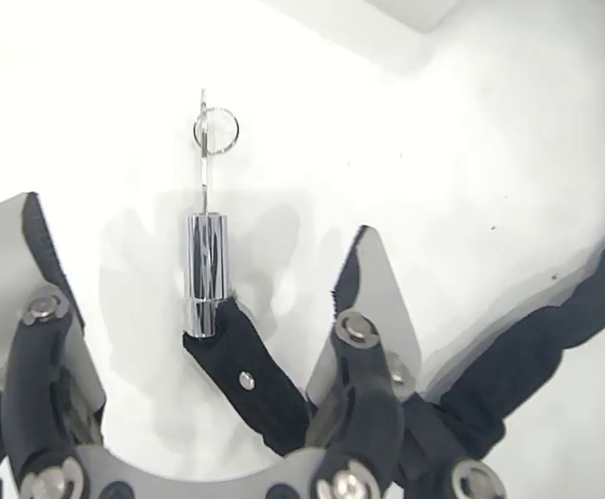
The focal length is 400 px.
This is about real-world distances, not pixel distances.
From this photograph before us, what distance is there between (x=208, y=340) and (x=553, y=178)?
0.169 meters

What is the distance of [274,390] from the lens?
6.21 inches

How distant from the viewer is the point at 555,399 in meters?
0.203

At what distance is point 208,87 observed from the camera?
0.550ft

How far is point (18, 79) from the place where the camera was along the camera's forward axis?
0.490ft

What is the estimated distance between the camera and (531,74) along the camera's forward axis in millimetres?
198

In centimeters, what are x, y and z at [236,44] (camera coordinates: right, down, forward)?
(-2.8, -9.2, 17.0)

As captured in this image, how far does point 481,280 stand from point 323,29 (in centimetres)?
13.2

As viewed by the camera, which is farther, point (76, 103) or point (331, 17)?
point (331, 17)

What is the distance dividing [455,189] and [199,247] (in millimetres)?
116

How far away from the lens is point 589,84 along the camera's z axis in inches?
8.06

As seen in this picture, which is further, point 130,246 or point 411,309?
point 411,309

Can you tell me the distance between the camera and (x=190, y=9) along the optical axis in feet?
0.542

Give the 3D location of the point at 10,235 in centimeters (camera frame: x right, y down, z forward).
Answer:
(-6.3, -0.2, 7.3)

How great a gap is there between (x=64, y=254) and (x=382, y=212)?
142 mm

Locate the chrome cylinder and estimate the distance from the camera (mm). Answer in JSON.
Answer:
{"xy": [205, 269], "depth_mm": 152}

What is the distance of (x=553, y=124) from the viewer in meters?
0.201

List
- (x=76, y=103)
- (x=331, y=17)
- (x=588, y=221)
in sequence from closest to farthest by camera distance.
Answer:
(x=76, y=103), (x=331, y=17), (x=588, y=221)

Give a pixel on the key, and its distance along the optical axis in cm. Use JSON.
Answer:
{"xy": [208, 148], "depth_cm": 16.8}
